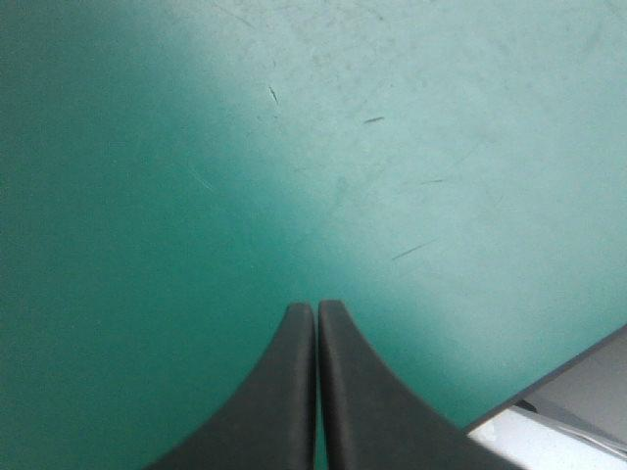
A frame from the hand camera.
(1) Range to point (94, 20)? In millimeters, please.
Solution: 258
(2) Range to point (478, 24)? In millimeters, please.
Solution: 218
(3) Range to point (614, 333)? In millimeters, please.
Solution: 184
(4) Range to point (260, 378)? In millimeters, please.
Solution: 83
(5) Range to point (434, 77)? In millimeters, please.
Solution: 216
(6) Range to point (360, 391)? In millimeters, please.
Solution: 78
